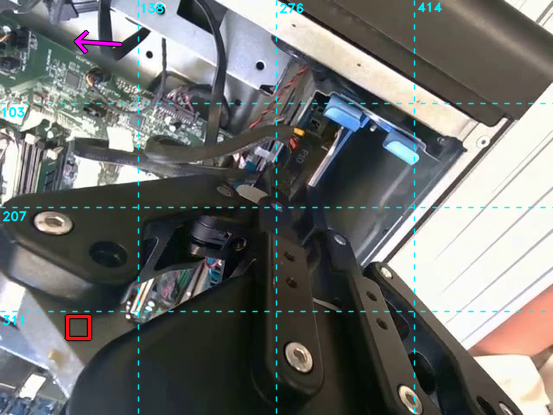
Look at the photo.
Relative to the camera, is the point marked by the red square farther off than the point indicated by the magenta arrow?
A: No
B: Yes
A
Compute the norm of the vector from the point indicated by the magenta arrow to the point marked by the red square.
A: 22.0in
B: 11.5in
B
